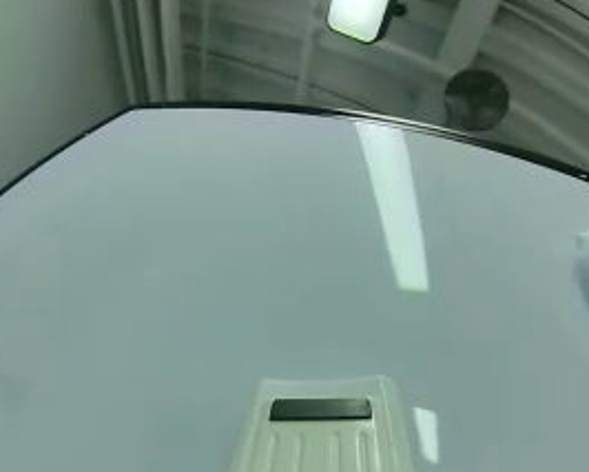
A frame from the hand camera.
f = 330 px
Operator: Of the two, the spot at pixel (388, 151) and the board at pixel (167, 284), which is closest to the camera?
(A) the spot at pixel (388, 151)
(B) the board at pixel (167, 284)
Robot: B
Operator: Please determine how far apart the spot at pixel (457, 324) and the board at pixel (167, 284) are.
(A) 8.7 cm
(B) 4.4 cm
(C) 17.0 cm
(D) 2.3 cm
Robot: C
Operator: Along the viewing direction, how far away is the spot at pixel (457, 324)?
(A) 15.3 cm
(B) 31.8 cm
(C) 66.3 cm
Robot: A
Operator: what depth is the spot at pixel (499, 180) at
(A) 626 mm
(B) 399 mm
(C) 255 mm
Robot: C
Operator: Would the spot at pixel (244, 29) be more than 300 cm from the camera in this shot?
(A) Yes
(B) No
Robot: B
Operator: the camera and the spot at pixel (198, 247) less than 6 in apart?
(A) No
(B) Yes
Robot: A
